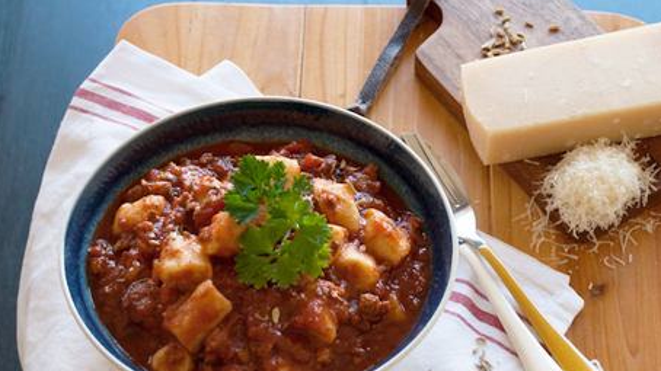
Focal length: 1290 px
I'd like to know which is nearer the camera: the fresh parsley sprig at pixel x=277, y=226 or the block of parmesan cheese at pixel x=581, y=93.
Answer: The fresh parsley sprig
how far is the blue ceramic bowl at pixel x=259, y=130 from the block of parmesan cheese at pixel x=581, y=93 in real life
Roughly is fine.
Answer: 7 inches
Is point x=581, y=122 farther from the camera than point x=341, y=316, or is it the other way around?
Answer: Point x=581, y=122
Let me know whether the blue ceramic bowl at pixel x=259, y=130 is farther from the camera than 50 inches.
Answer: No
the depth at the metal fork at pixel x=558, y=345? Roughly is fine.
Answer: 24 inches
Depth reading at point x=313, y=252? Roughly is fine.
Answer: 22 inches
